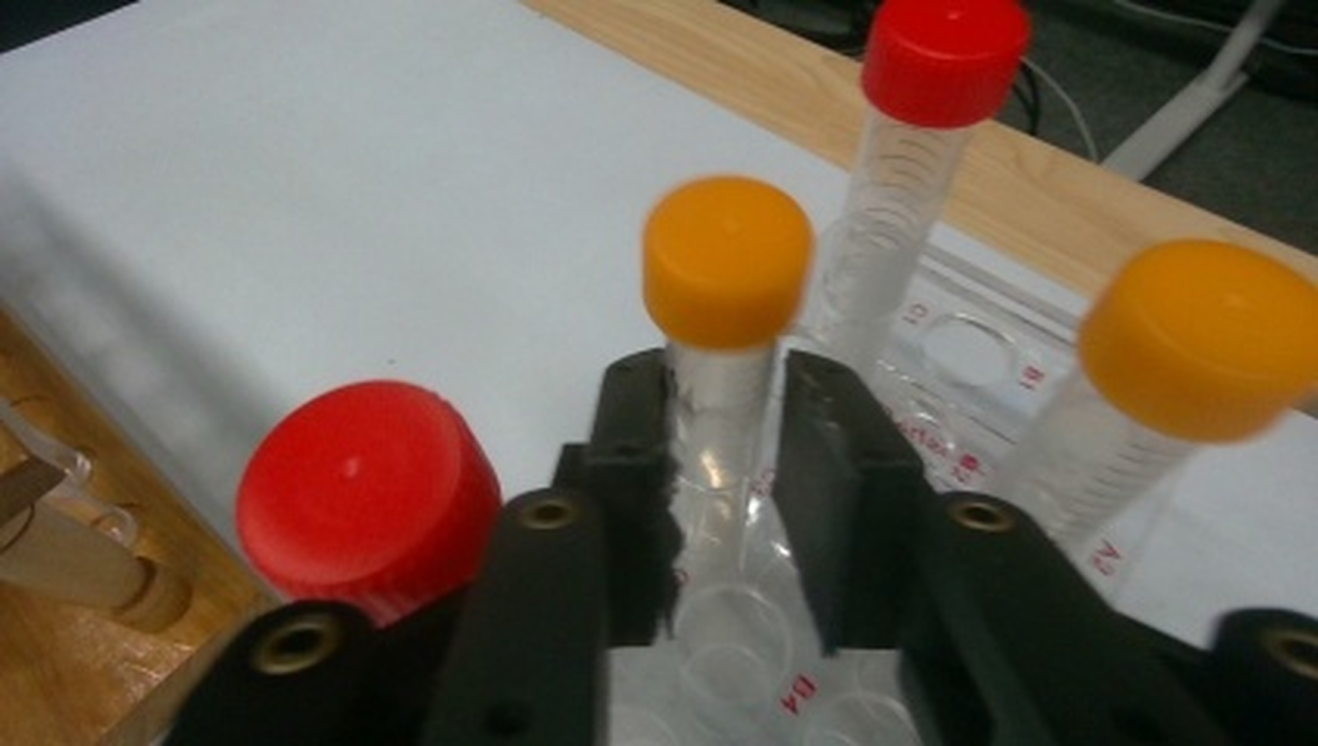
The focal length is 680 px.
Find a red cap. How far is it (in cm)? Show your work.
Pixel: (946, 54)
Edges: (865, 63), (1018, 63)
Apparent size = 1018 − 865 = 153 px
True size ≈ 2.0 cm
Distance from the camera = focal length × true size ÷ apparent size = 680 × 2.0 ÷ 153 = 8.9 cm
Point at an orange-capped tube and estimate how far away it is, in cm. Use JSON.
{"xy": [1195, 349], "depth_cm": 6.7}
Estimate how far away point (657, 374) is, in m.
0.092
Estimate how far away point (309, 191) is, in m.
0.281
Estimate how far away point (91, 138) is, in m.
0.312
